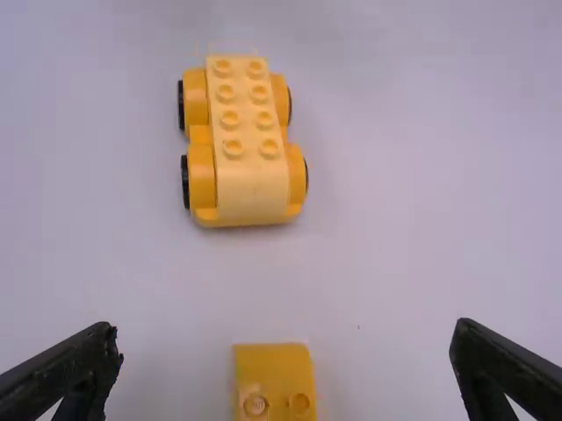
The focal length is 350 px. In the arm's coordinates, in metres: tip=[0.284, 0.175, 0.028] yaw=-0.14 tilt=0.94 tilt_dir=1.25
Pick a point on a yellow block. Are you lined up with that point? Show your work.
Yellow block: pixel (274, 376)
Spot straight below the gripper: (257, 354)
Offset right in the image ≈ 0.006 m
Offset up in the image ≈ -0.008 m
Image right, in the arm's axes = (cos(yaw), sin(yaw)) = (cos(-0.14), sin(-0.14)) = (0.990, -0.140)
Image up, in the arm's axes = (-sin(yaw), cos(yaw)) = (0.140, 0.990)
Move = offset right × image right + offset up × image up = 0.006 × (0.990, -0.140) + (-0.008) × (0.140, 0.990) = (0.005, -0.009) m
Target = tip + move = (0.284, 0.175) + (0.005, -0.009) = (0.289, 0.166) m
Length of the move = √(0.005² + (-0.009)²) = 0.010 m
Lined up (within 0.02 m)? 0.010 < 0.02, so yes
